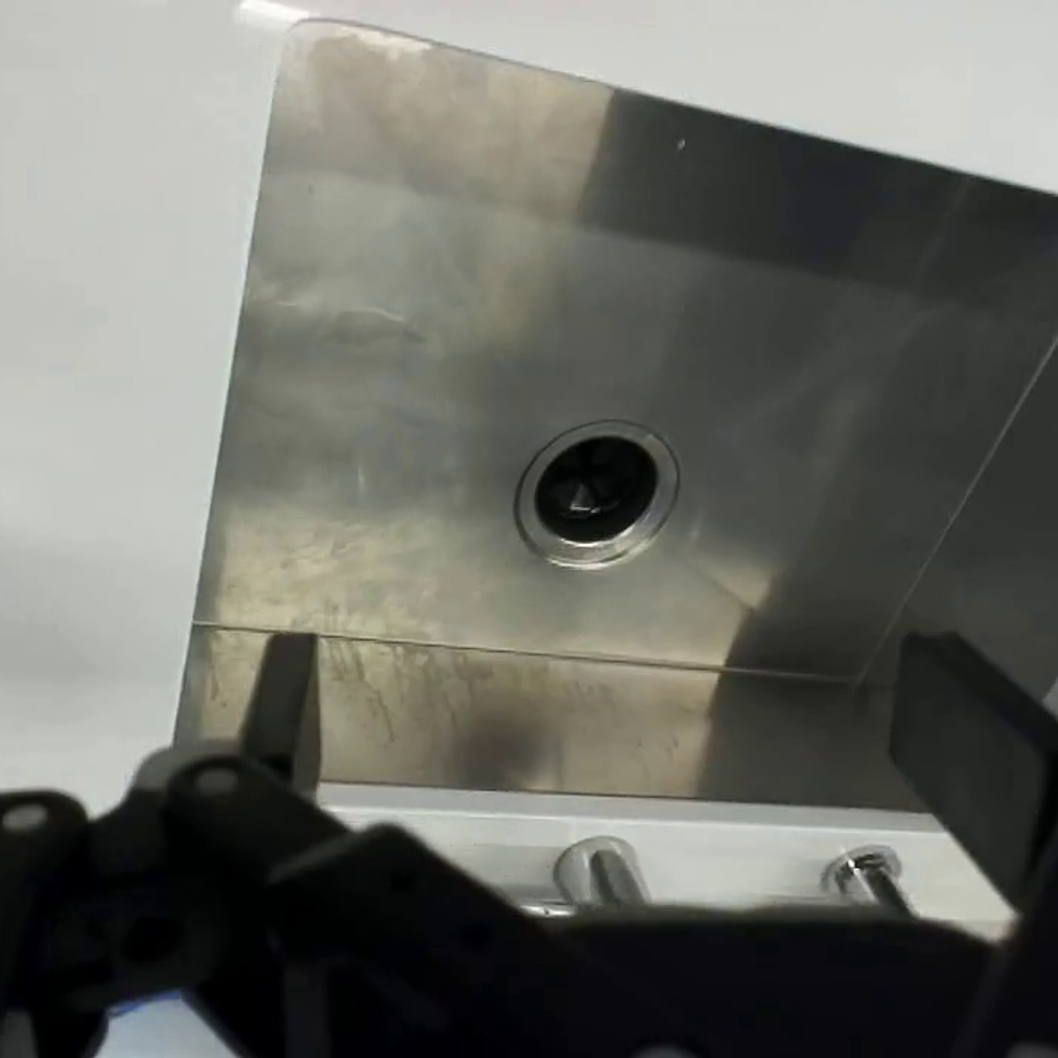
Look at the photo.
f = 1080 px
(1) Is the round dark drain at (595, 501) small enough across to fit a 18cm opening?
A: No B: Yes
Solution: B
